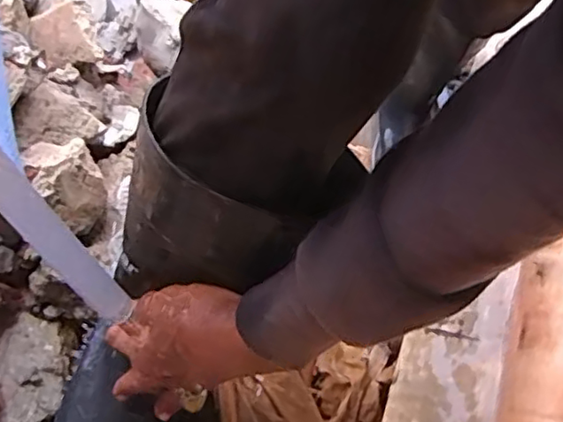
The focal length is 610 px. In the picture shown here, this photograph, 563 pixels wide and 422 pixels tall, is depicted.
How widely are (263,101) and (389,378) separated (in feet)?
1.60

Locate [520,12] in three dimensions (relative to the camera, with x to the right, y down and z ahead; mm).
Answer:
(240, -199, 609)

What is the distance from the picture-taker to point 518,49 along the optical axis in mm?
255

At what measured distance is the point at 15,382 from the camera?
24.62 inches

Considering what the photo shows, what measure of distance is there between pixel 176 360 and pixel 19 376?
33.4 centimetres

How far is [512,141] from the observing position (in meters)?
0.24

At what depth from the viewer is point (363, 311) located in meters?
0.30

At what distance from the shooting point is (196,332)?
36.4cm

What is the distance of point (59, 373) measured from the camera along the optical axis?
26.01 inches

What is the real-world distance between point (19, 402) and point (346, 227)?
0.46 metres

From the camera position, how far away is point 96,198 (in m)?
0.73

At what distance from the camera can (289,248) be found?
350 millimetres

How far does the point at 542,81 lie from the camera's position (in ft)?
0.76

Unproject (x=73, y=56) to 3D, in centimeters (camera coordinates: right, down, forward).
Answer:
(-28.6, -21.3, 83.3)

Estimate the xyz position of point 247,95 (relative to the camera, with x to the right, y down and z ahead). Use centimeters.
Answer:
(-1.6, -5.3, 27.8)

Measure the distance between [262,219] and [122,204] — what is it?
0.48 m

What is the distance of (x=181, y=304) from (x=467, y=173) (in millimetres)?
202
